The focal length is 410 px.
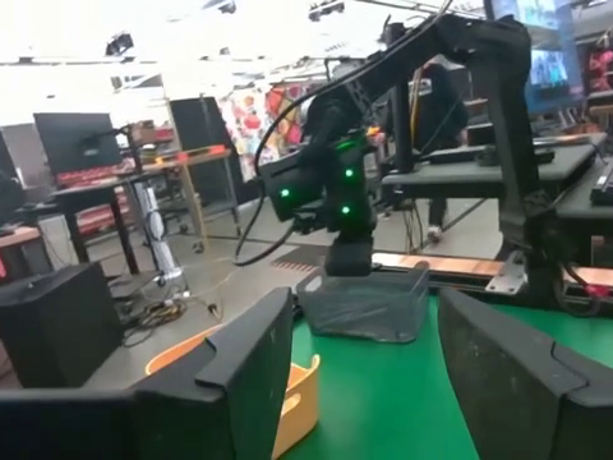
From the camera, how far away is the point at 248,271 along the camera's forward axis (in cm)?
374.9

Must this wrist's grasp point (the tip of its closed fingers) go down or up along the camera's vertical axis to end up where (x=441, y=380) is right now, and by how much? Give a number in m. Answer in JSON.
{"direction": "down", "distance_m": 0.167}

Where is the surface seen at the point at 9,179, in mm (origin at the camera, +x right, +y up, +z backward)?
(-2160, 367, -3118)

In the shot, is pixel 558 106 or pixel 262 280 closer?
pixel 558 106

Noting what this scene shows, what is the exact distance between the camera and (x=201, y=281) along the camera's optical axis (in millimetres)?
3708

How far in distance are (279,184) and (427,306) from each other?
12.82 inches

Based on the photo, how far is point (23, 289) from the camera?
2.470 m

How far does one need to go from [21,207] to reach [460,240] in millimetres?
3369

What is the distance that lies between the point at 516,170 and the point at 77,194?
11.219ft

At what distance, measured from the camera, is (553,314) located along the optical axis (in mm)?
590

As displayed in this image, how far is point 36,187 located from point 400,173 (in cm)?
330.3

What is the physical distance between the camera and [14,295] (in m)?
2.358

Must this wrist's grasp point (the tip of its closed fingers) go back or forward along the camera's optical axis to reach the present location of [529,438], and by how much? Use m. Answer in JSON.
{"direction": "back", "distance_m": 0.044}

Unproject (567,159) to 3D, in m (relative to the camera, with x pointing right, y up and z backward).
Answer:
(0.636, 0.173, -0.968)

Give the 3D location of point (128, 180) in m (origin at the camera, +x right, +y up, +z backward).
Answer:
(-1.472, 0.407, -3.513)

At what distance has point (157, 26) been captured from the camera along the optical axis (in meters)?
5.109

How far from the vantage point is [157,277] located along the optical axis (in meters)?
3.793

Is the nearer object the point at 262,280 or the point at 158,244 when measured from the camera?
the point at 262,280

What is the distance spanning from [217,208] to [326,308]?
14.595ft

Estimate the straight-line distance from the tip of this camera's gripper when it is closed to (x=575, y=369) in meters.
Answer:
0.054

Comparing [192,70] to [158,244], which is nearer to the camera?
[158,244]

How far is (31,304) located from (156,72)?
12.515 feet

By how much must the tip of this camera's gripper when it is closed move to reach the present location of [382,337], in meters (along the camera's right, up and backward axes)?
(0.098, -0.142, -0.506)

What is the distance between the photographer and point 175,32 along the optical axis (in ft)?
17.055

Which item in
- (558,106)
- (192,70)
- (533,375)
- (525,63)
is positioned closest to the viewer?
(533,375)

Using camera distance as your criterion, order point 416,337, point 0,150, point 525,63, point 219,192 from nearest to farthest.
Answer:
point 525,63 < point 416,337 < point 0,150 < point 219,192

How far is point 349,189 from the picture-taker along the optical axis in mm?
529
